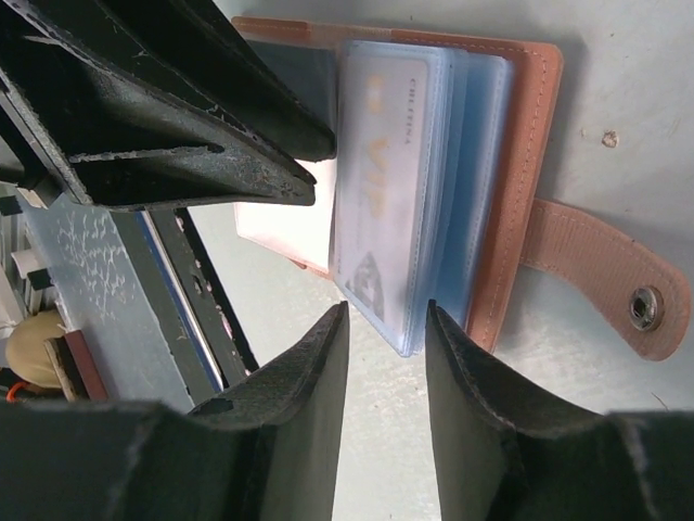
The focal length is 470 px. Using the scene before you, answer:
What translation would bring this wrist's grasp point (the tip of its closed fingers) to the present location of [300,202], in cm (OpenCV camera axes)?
(-2.9, -3.8, 2.5)

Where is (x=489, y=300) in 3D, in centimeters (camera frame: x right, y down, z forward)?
(4.6, 1.3, 14.5)

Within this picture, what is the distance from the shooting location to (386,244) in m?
0.15

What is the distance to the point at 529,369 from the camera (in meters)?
0.15

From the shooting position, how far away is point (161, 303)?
1.290 ft

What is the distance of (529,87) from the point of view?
119mm

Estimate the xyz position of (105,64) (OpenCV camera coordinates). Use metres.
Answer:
(-0.065, -0.053, 0.133)

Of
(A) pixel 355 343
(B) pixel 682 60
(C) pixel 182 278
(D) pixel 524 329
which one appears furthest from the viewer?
(C) pixel 182 278

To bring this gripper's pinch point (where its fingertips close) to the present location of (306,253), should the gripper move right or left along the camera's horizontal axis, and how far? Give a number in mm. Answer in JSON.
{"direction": "left", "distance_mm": 30}

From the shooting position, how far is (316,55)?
176 millimetres

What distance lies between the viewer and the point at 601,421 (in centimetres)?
3.2

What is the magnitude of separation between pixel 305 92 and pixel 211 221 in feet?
0.45

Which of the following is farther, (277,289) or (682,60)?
(277,289)

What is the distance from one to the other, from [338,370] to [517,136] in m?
0.08

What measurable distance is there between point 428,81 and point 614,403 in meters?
0.11

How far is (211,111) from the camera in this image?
0.15m

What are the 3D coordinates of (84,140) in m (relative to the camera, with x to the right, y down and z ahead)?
(-0.086, -0.039, 0.161)

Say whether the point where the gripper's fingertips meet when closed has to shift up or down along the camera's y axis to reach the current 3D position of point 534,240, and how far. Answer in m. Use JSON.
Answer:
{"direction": "up", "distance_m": 0.023}

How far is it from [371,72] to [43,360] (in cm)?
81.4

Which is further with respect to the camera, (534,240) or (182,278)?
(182,278)

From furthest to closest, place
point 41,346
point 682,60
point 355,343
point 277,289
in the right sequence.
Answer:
1. point 41,346
2. point 277,289
3. point 355,343
4. point 682,60

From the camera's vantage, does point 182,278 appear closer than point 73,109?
No

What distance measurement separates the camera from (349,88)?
16.0cm

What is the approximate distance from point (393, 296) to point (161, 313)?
298mm

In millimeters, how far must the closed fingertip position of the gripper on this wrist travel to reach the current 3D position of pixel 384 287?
13

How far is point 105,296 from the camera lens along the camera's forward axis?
52.3cm

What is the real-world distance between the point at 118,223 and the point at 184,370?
13.8cm
